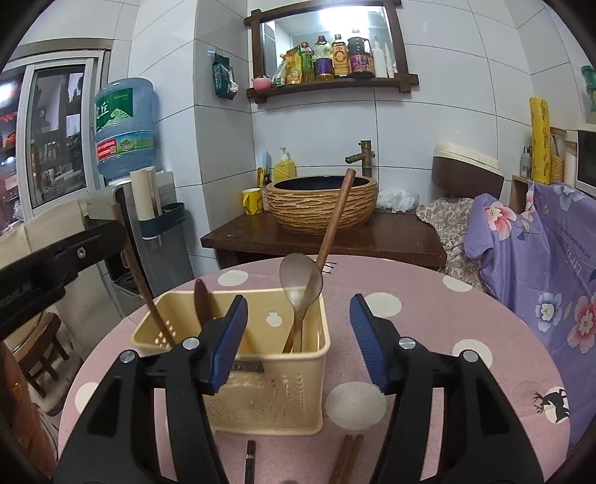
**Given the surface at (x=336, y=101) and the long wooden-handled utensil at pixel (x=335, y=220), return the one farther from the camera.**
the surface at (x=336, y=101)

**What's the distance to the metal spoon at pixel (x=301, y=283) from the camera position?**
167 mm

**Please tell me whether the cream plastic utensil holder at pixel (x=268, y=376) or the pink dotted table at pixel (x=466, y=328) is farther from the camera.**
the pink dotted table

